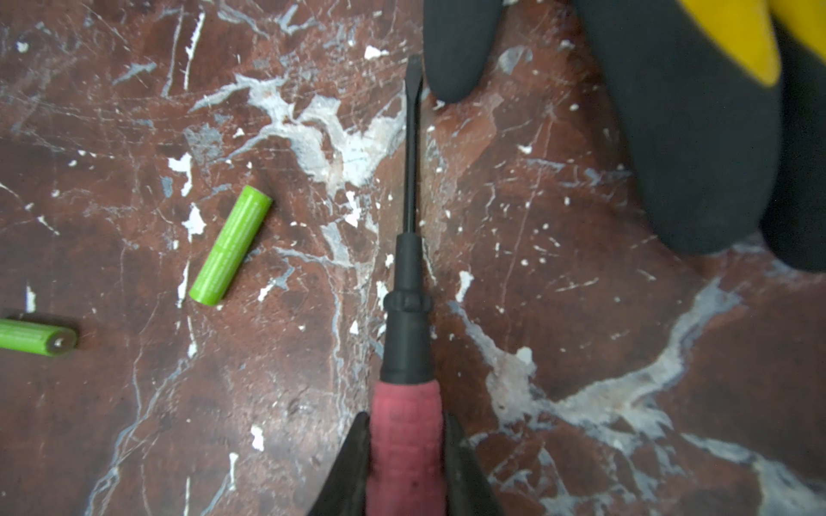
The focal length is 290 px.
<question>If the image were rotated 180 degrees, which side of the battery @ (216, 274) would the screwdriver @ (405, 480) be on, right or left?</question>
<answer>left</answer>
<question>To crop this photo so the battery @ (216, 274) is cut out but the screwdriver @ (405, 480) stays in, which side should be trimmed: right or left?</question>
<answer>left</answer>
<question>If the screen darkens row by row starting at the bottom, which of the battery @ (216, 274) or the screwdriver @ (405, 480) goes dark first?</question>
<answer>the screwdriver</answer>
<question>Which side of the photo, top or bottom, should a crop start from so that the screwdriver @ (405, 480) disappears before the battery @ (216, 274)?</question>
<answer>bottom</answer>
